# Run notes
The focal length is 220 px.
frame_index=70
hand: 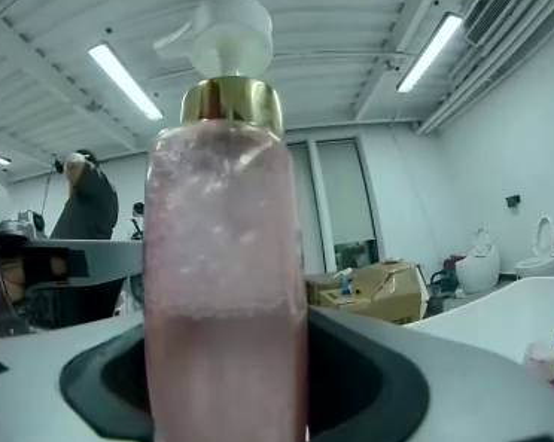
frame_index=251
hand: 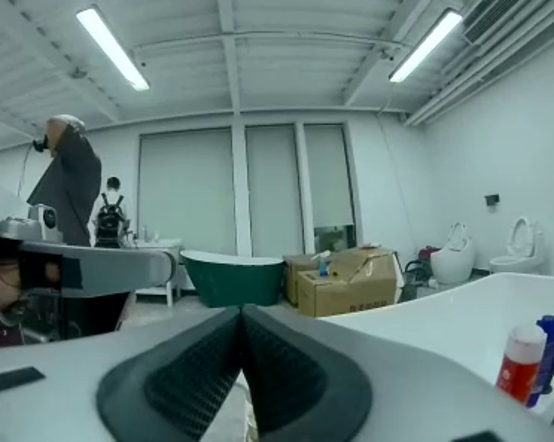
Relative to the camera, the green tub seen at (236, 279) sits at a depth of 2.51 m.
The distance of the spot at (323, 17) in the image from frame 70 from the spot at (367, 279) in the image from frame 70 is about 2.52 m.
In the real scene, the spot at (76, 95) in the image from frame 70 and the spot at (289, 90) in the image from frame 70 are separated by 2.70 m, point to point.
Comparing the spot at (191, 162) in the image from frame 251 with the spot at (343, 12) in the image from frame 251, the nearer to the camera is the spot at (343, 12) in the image from frame 251.
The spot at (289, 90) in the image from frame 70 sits 2.70 m from the camera.
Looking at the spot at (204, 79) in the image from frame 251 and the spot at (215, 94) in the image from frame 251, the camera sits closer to the spot at (204, 79) in the image from frame 251.
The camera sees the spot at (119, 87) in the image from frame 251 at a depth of 2.30 m.
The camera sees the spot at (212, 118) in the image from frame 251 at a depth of 3.26 m.
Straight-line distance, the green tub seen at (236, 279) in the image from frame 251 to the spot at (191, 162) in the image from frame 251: 1.96 m.
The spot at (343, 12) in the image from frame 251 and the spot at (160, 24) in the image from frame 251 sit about 1.83 m from each other.
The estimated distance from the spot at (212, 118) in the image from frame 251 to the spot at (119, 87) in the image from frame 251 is 1.48 m.
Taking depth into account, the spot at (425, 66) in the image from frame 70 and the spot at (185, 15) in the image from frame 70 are 2.47 m apart.
